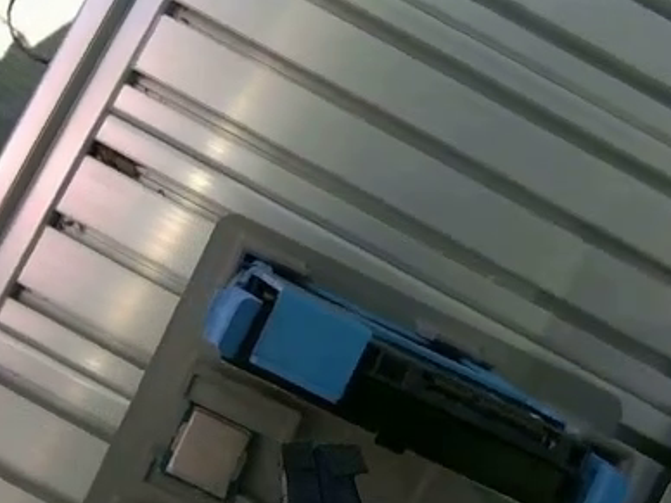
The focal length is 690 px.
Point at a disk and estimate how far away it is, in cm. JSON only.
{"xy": [459, 408], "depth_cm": 18.3}
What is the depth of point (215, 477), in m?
0.315
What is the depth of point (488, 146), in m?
0.342
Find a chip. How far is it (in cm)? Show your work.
Location: (211, 446)
Opposite edges: (193, 484), (225, 419)
Span in pixels = sqrt((225 - 193)^2 + (484 - 419)^2) = 72 px
Real span: about 3.2 cm
Depth = focal length * real span / span in pixels = 690 * 3.2 / 72 = 30.7 cm
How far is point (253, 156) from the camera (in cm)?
34.1
